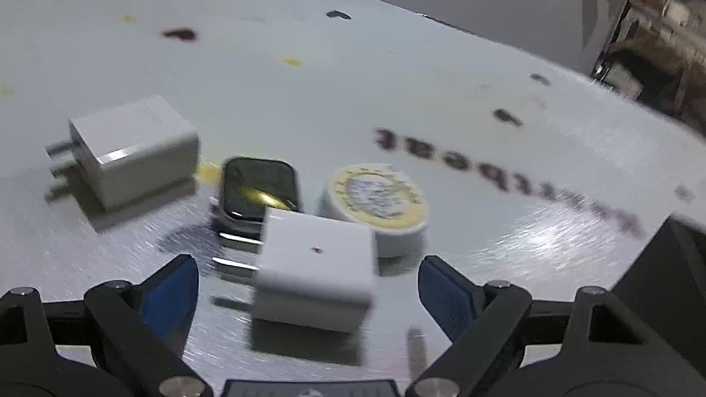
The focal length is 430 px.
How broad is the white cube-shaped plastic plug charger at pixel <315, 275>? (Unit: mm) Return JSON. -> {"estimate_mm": 41}
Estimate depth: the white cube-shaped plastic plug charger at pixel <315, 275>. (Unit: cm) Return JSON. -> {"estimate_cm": 14.1}
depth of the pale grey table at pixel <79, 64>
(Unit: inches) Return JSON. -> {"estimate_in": 10.8}
